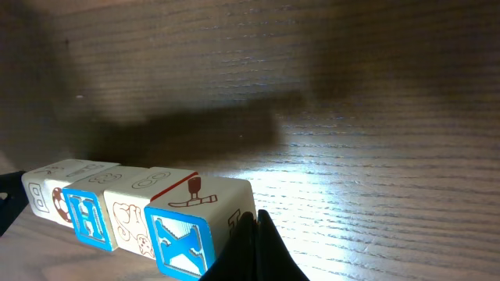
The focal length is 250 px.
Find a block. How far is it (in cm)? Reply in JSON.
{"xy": [193, 215], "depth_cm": 8.5}
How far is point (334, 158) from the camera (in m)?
0.132
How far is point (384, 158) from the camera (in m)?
0.125
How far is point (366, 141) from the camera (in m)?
0.125
